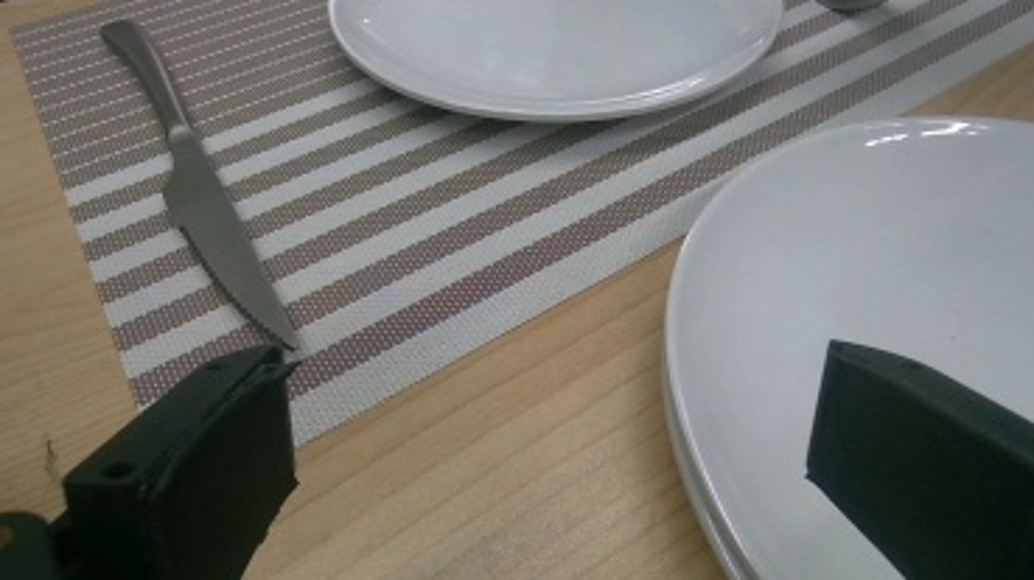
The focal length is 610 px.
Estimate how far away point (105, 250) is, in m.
0.21
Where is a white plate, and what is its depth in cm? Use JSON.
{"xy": [511, 60], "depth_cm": 26.2}
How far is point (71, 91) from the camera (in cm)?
26.8
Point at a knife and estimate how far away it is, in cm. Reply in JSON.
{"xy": [203, 211], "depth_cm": 21.3}
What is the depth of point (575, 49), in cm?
26.8
